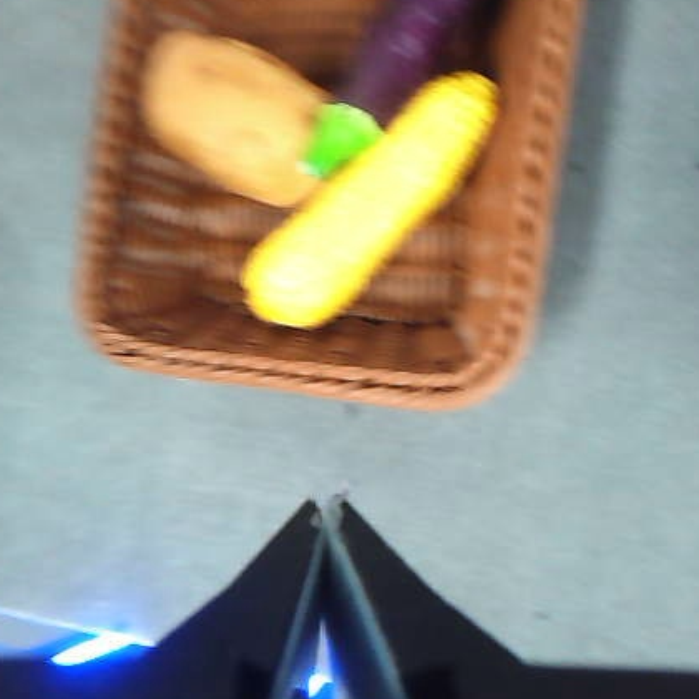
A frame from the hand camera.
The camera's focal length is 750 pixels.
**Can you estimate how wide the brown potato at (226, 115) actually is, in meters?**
Measured across, the brown potato at (226, 115) comes to 0.052 meters.

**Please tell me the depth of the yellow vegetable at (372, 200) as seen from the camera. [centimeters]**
From the viewpoint of this photo, the yellow vegetable at (372, 200) is 30.1 centimeters away.

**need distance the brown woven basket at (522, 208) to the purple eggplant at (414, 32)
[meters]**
The Euclidean distance from the brown woven basket at (522, 208) to the purple eggplant at (414, 32) measures 0.083 meters.

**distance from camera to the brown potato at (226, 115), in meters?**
The distance between the lens and the brown potato at (226, 115) is 0.295 meters.

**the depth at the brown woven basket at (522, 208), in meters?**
The depth of the brown woven basket at (522, 208) is 0.273 meters.

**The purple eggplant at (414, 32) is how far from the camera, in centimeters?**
The purple eggplant at (414, 32) is at a depth of 29.0 centimeters.

